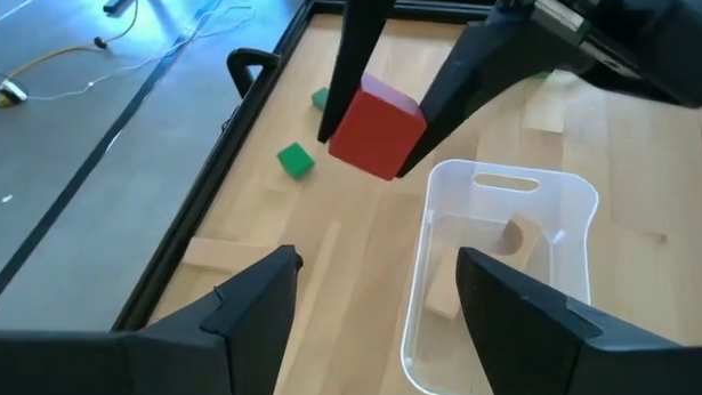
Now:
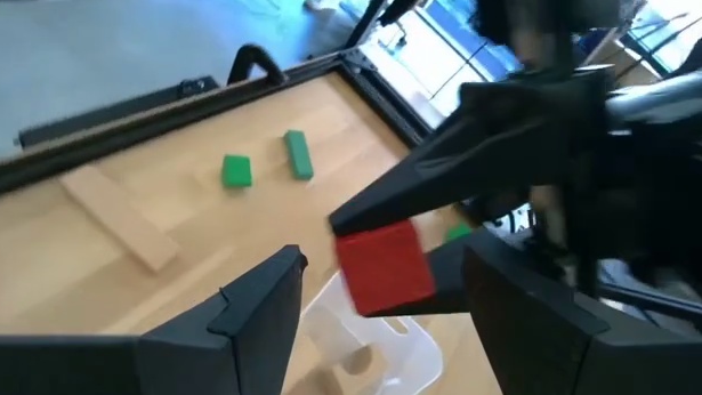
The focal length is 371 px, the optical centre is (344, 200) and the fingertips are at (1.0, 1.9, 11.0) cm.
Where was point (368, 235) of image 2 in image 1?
[344, 118]
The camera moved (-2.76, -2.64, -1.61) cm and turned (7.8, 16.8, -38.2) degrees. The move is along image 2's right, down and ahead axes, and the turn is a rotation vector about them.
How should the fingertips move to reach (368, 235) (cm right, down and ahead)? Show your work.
Same point in image 1: (344, 118)
Lens distortion: small
Without the rotation = (344, 118) rotated by (-7.8, -16.8, 38.2) degrees = (277, 147)
Parallax in x = 277 − 368 = -91 px
Pixels from centre = 277 − 344 = -67 px
Depth = (focal length × move right − pixels from centre × move ahead) / parallax = (371 × (-2.76) − (-67) × (-1.61)) / (-91) = (-1023.96 − 107.87) / (-91) = -1131.83 / (-91) = 12.4 cm
Right of the camera = (x − centre x) × depth / focal length = (368 − 344) × 12.4 / 371 = 0.8 cm
Down from the camera = (y − centre y) × depth / focal length = (235 − 200) × 12.4 / 371 = 1.2 cm
Offset = (right, down, depth) − fingertips = (0.8, 1.2, 12.4) − (1.0, 1.9, 11.0) = (-0.2, -0.7, 1.4) cm
Between the fingers? no
